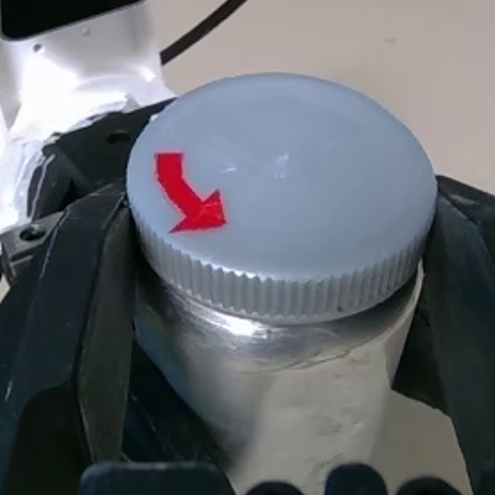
The grey cap less wide than 3 centimetres?
no

